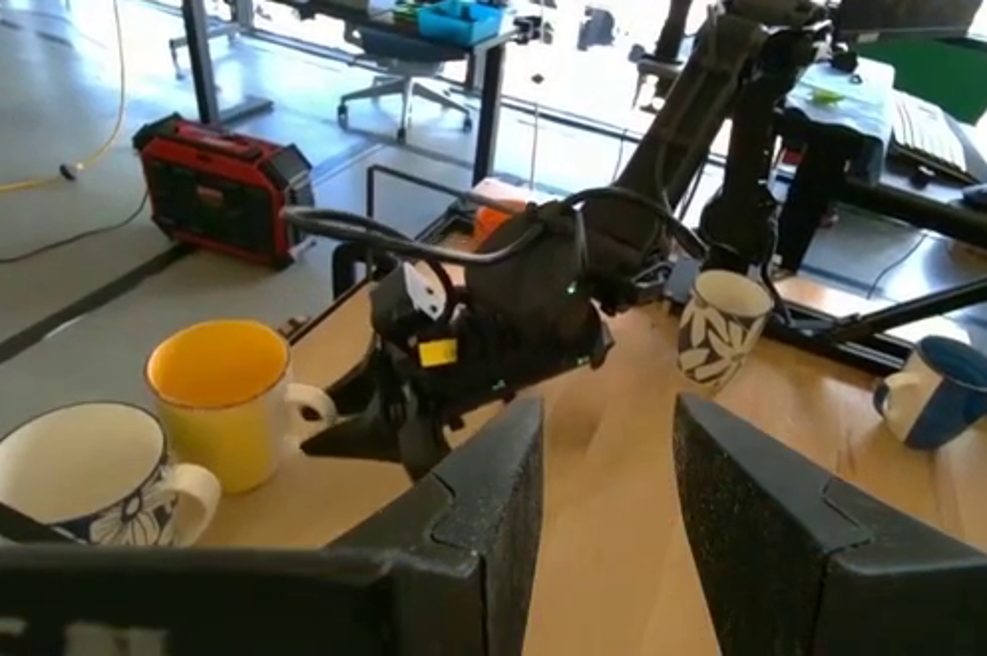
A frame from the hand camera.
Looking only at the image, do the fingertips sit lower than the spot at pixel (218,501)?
No
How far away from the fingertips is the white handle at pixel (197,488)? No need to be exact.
About 13 in
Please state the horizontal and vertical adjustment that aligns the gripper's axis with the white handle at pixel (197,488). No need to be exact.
Left 8 in, down 6 in
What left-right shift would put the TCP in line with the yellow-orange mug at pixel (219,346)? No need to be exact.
Left 9 in
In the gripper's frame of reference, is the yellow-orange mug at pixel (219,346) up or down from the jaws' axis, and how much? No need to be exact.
Down 5 in
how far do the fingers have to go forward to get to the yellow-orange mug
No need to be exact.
About 12 in
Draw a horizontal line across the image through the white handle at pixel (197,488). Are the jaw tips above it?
Yes
